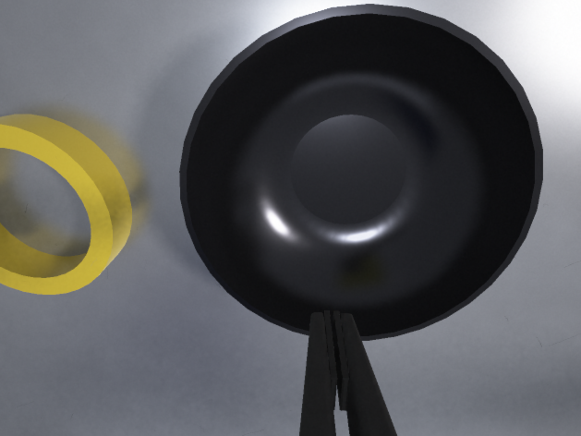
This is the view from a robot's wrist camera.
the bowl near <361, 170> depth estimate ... 21 cm
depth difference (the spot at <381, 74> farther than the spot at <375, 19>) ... 3 cm
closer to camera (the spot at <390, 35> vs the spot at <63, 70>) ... The spot at <390, 35>
